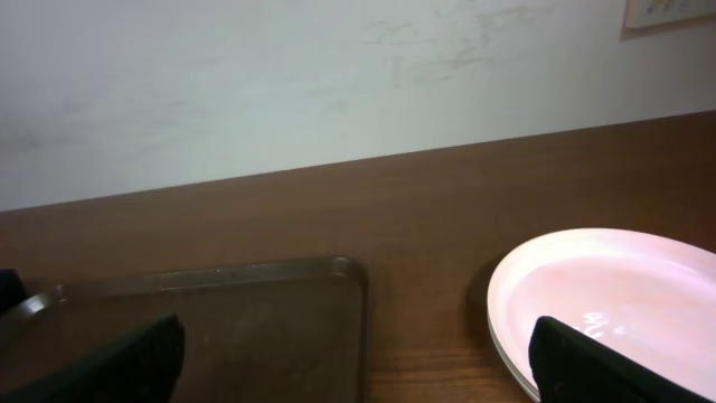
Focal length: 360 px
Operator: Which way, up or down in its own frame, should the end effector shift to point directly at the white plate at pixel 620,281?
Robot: Down.
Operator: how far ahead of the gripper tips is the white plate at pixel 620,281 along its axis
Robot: 0.172 m.
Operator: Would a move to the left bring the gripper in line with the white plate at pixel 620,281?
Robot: No.
